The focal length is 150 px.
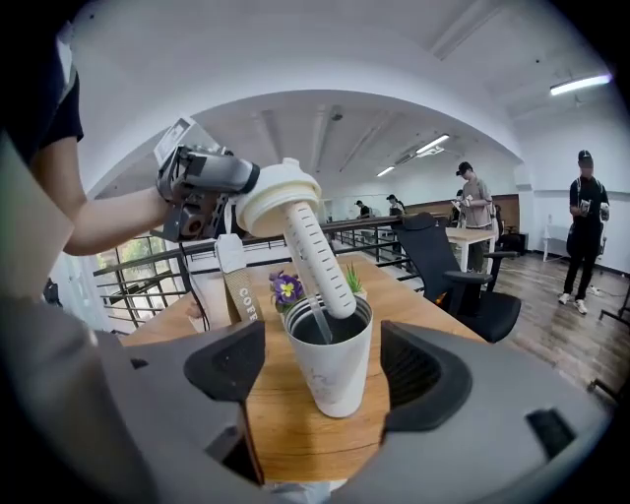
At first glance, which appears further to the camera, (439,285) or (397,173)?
(397,173)

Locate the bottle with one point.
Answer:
[335, 385]

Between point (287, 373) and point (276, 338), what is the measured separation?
110 millimetres

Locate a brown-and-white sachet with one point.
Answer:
(238, 281)

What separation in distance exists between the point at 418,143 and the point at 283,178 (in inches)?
211.96

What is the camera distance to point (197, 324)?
31.1 cm

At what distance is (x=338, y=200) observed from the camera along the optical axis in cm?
504.8

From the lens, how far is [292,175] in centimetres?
11.1

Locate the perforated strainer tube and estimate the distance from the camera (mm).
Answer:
(317, 259), 105 mm

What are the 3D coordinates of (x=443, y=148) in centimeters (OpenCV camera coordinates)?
(336.4, -275.4, 284.3)

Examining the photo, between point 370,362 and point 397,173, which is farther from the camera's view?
point 397,173

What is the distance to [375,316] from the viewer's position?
1.188 ft

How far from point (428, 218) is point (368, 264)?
778 mm

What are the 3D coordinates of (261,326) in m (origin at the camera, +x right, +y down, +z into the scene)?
(-0.035, 0.047, 0.082)

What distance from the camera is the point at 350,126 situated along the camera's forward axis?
289.3 cm

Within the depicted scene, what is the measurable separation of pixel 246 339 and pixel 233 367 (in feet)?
0.05

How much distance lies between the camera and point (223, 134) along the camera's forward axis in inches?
95.43

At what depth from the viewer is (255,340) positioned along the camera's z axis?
74 millimetres

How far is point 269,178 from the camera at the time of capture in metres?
0.11

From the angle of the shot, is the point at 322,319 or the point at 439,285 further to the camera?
the point at 439,285
